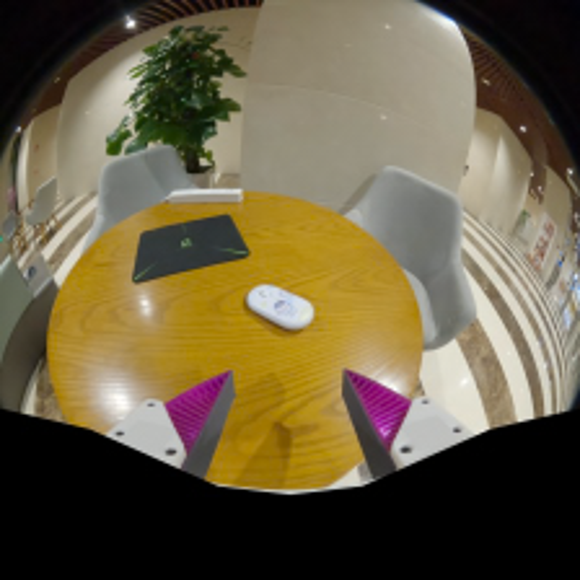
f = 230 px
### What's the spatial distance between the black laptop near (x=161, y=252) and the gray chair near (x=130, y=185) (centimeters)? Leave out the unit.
88.9

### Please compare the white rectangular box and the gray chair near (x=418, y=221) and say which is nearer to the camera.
white rectangular box

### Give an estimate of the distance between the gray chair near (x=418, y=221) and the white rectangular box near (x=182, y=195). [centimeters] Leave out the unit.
103.3

